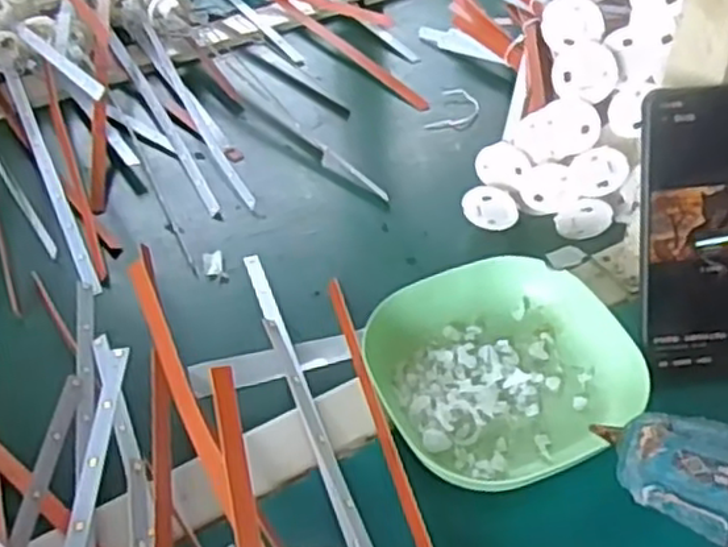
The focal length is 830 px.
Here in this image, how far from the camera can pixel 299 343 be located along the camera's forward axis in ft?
1.69

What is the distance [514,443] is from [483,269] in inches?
4.46

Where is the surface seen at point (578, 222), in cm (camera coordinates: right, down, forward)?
(14.7, -3.5, 56.0)

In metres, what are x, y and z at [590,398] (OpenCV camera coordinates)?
(0.129, 0.071, 0.463)

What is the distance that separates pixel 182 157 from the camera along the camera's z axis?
662mm

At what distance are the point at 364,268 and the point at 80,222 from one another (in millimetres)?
209

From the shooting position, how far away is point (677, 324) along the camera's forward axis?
0.46 m

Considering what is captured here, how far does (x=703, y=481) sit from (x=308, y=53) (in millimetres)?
554

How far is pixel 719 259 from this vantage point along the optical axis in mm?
447

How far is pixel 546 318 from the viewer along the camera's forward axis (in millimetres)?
504

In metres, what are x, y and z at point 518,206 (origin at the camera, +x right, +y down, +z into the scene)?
(0.107, -0.046, 0.568)

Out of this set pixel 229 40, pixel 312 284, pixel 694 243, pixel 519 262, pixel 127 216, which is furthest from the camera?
pixel 229 40

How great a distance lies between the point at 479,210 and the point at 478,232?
0.02 m

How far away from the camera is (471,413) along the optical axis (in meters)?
0.46

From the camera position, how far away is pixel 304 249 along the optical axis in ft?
1.92

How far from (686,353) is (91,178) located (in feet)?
1.47

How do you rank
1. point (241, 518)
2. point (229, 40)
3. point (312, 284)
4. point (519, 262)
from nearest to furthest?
point (241, 518), point (519, 262), point (312, 284), point (229, 40)

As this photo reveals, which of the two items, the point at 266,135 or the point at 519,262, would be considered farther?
the point at 266,135

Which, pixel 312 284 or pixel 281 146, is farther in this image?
pixel 281 146

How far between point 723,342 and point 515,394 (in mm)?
124

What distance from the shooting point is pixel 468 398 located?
0.46 m

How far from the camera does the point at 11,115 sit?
0.70 m

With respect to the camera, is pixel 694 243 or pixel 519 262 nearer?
pixel 694 243
